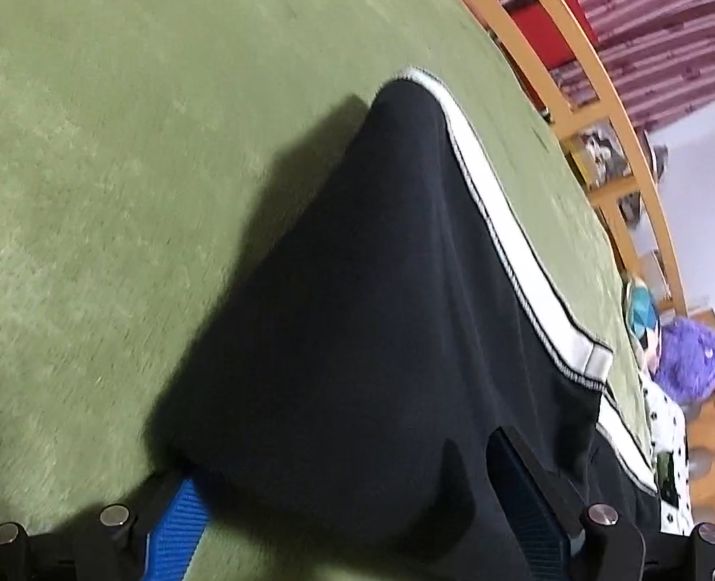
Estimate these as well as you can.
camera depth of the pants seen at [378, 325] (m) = 0.120
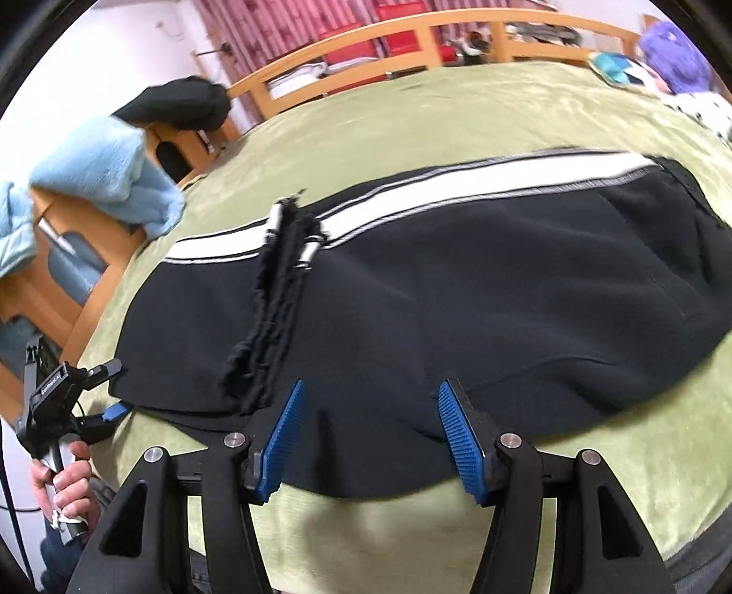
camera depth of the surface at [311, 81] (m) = 1.499
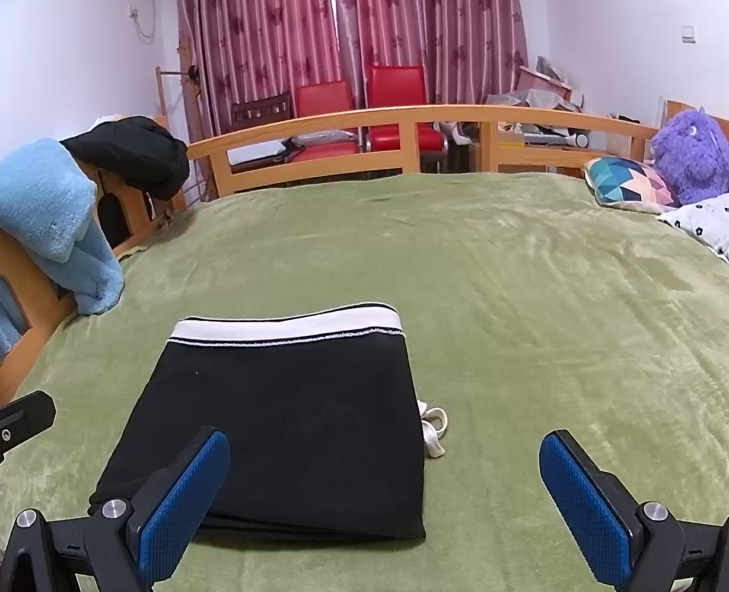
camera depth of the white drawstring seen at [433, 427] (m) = 0.327
